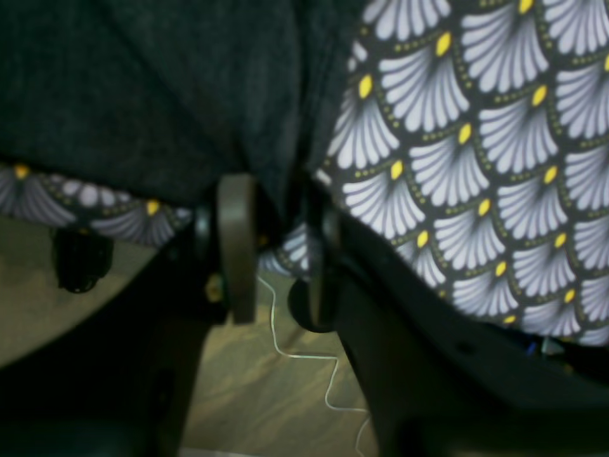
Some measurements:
Point <410, 167> and point <177, 117>: which of them is farther from the lens? -> point <410, 167>
Estimate, in the real 3D scene, the distance from point <513, 232> to point <383, 46>. Answer in centimeters. Leave out the unit. -> 8.8
Does the gap between the lens and point <513, 232> exceed 10 cm? -> Yes
Judging by depth only, is point <401, 286> nearer to the viewer than point <383, 46>? -> Yes
Point <86, 142> closer than point <578, 298>? -> Yes
How distant is point <578, 298> from point <401, 286>? Answer in centimeters. Leave out the unit. -> 13.4
